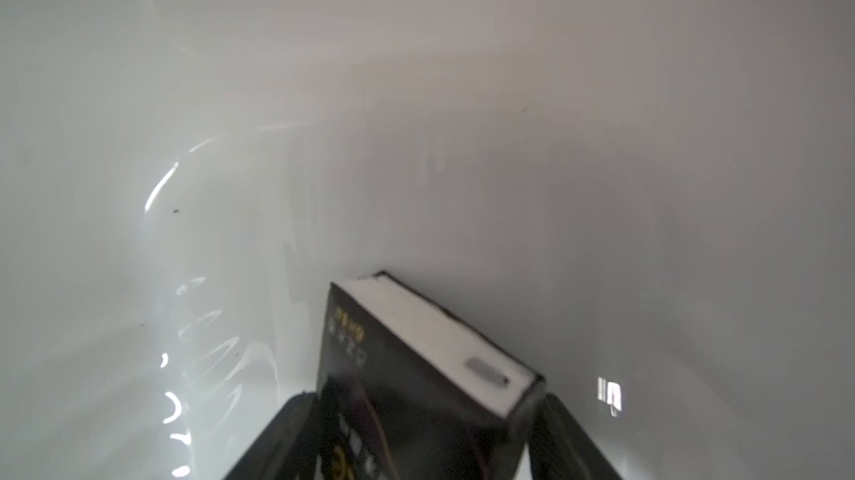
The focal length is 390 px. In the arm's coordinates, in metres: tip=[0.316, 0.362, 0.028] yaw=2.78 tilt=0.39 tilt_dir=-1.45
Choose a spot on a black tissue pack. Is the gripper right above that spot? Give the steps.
Black tissue pack: at (396, 353)
Where the gripper would land: (429, 416)
Gap right in the image ~ -0.003 m
Gap up in the image ~ 0.023 m
Image right, in the arm's axes = (cos(yaw), sin(yaw)) = (cos(2.78), sin(2.78)) = (-0.935, 0.354)
Image up, in the arm's axes = (-sin(yaw), cos(yaw)) = (-0.354, -0.935)
Move = gap right * image right + gap up * image up = -0.003 * (-0.935, 0.354) + 0.023 * (-0.354, -0.935) = (-0.005, -0.023) m
New position = tip + move = (0.316, 0.362) + (-0.005, -0.023) = (0.311, 0.339) m
Distance to move = sqrt((-0.005)**2 + (-0.023)**2) = 0.024 m
Lined up (within 0.02 m)? 0.024 >= 0.02, so no
